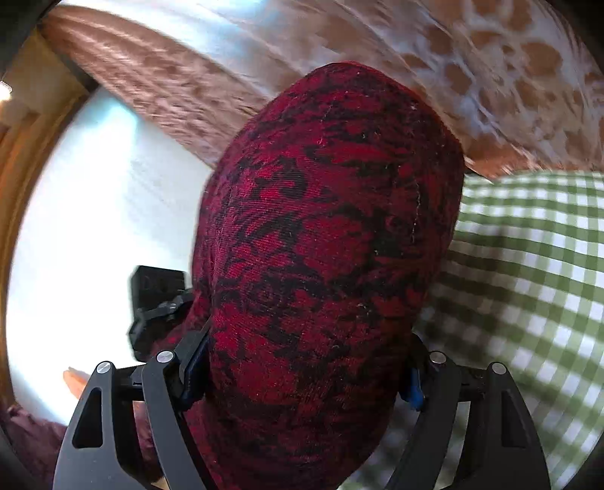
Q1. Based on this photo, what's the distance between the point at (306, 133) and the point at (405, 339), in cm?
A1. Somewhere around 8.0 centimetres.

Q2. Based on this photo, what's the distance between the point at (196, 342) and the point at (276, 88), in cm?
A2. Somewhere around 39.1 centimetres.

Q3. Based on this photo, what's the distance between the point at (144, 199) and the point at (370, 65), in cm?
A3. Somewhere around 162.0 centimetres.

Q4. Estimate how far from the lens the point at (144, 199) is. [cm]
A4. It's 131.2 centimetres away.

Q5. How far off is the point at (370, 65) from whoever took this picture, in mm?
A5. It's 207 millimetres away.

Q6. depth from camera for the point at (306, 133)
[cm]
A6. It's about 7.3 centimetres away.

